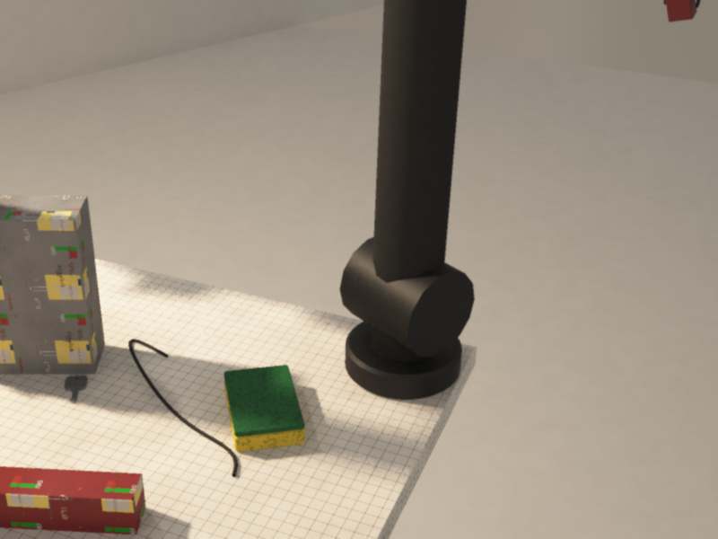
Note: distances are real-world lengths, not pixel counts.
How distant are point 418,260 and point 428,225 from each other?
4.1 cm

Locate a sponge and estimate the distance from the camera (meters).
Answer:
[263, 408], 1.066 meters

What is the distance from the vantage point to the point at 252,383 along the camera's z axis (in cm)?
110.5

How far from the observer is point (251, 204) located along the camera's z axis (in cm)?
362.0

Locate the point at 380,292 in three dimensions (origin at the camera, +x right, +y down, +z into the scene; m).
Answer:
(0.024, 0.025, 1.094)

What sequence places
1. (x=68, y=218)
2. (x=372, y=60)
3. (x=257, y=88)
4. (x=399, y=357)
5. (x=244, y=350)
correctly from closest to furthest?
(x=68, y=218) < (x=399, y=357) < (x=244, y=350) < (x=257, y=88) < (x=372, y=60)

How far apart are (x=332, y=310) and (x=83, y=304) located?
1.905 metres

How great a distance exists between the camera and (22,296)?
1.101m

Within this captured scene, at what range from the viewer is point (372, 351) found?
115.1cm

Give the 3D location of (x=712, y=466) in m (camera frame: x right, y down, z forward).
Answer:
(0.865, 0.482, 2.418)

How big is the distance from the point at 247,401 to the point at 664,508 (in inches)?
59.97

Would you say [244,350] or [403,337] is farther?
[244,350]

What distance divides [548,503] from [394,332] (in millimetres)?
1346

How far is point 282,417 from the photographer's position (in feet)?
3.456

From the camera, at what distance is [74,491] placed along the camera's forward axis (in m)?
0.921

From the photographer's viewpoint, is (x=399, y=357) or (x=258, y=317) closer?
(x=399, y=357)

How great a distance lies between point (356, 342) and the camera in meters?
1.167

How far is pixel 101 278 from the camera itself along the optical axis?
1.350 metres
